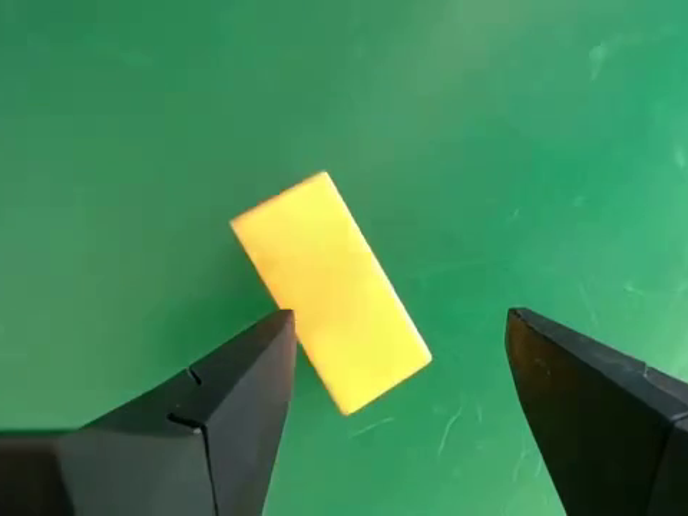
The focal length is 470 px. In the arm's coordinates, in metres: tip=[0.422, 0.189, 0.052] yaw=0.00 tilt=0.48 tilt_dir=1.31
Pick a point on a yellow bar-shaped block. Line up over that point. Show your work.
Yellow bar-shaped block: pixel (330, 291)
Going straight down, the gripper lands at: (404, 329)
Gap right in the picture ≈ -0.019 m
Gap up in the picture ≈ 0.010 m
Picture right, in the arm's axes = (cos(yaw), sin(yaw)) = (cos(0.00), sin(0.00)) = (1.000, 0.000)
Picture up, in the arm's axes = (-sin(yaw), cos(yaw)) = (0.000, 1.000)
Move = gap right * picture right + gap up * picture up = -0.019 * (1.000, 0.000) + 0.010 * (0.000, 1.000) = (-0.019, 0.010) m
Goal = tip + move = (0.422, 0.189) + (-0.019, 0.010) = (0.403, 0.199) m
Distance to move = sqrt((-0.019)^2 + 0.010^2) = 0.021 m
Lined up before the move (within 0.02 m)? 0.021 >= 0.02, so no
